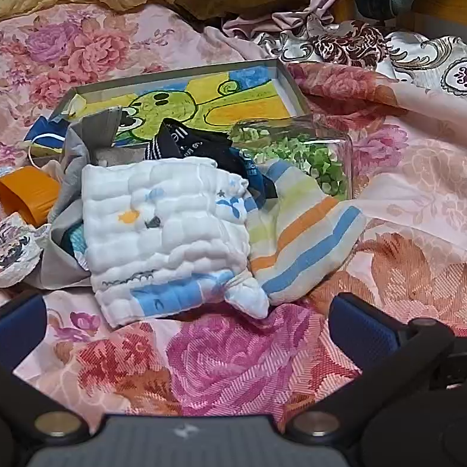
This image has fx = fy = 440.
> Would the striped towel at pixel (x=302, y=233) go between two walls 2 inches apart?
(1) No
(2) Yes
1
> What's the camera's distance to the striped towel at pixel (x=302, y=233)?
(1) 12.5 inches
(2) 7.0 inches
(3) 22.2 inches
1
